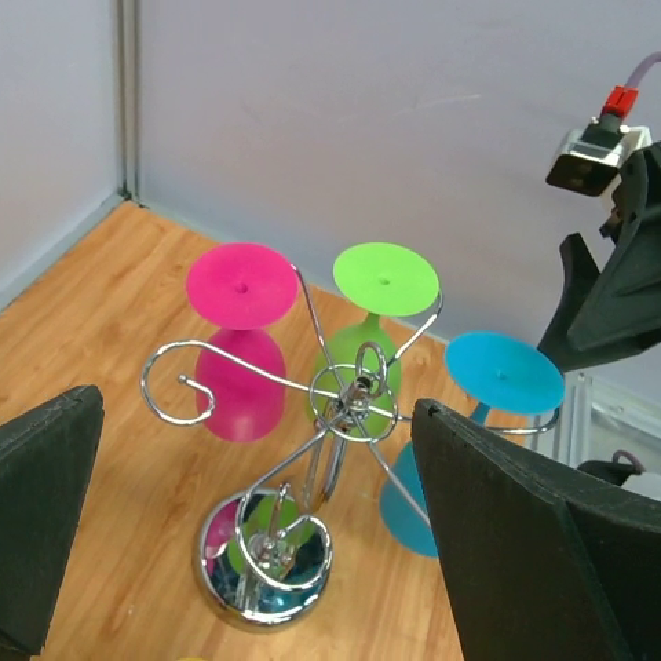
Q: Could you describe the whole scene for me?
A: A chrome stand with curved arms holds upside-down goblets in pink, green and blue over a wood-grain surface. Dark gripper fingers reach in from the lower edges, and another black gripper with a small device near it appears on the right. Plain pale walls enclose the area.
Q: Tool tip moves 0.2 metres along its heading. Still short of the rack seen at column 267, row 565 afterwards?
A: no
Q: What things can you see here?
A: Metal rack, three coloured plastic goblets, black gripper parts, wooden surface, pale walls
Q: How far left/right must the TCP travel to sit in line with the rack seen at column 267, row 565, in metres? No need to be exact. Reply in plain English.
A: Taken left-right from the claw, the rack seen at column 267, row 565 is located 0.01 metres right.
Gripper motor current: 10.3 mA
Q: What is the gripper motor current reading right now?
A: 10.3 mA
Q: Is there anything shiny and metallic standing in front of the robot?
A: Yes, a shiny chrome stand with curled arms is there.
